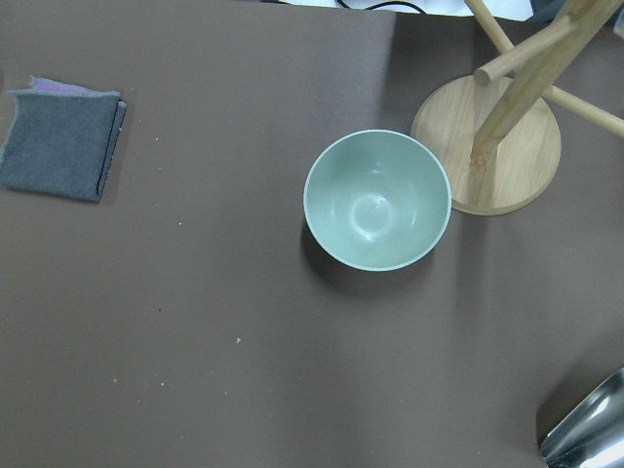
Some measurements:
> What's the depth to the surface at <127, 380>?
45.8 cm.
> What's the depth to the surface at <479, 265>?
44.9 cm.
> What's the depth to the surface at <95, 235>?
48.9 cm.
> What's the depth to the surface at <62, 191>?
49.1 cm.
